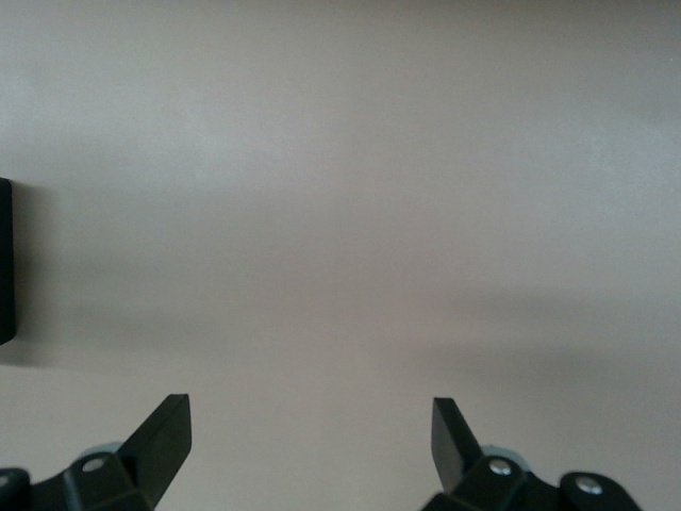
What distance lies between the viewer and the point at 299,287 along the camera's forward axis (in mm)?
525

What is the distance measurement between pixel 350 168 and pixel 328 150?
0.114 ft

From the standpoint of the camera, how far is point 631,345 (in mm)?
506

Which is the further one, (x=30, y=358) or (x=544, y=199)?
(x=30, y=358)

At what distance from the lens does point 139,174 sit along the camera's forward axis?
52.0 cm

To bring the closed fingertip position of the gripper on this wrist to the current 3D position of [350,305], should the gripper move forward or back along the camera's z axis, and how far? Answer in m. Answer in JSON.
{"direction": "forward", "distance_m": 0.360}

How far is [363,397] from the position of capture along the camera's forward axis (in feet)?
1.768

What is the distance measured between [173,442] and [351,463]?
47.5 cm

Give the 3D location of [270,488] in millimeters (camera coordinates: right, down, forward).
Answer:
(-100, 320, 566)

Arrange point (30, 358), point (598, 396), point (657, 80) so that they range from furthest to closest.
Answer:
point (30, 358) → point (598, 396) → point (657, 80)

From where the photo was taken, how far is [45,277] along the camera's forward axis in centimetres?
54.7

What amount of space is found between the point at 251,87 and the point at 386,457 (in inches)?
19.86

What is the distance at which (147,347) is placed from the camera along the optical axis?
551 millimetres

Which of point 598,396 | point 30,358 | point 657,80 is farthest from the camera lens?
point 30,358

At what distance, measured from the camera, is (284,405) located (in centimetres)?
54.8

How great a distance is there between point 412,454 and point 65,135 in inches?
24.05

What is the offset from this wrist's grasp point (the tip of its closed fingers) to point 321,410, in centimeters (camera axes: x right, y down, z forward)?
(-1.8, 14.4, 38.2)

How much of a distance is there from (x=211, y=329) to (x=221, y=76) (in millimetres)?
319

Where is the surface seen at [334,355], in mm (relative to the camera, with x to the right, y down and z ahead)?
(-11, 127, 534)

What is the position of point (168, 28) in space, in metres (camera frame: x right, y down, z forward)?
(-0.211, -0.277, 0.494)

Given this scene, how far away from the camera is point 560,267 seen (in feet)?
1.640

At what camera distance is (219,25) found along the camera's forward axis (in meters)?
0.489

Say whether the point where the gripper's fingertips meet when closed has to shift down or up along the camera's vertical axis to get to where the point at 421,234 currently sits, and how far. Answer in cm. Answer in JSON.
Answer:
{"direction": "up", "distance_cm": 8.7}

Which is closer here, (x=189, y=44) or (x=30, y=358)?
(x=189, y=44)

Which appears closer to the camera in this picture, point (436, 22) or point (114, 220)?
point (436, 22)

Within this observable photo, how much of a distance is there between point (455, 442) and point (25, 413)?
68.5 centimetres

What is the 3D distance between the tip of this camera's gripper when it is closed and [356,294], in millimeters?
359
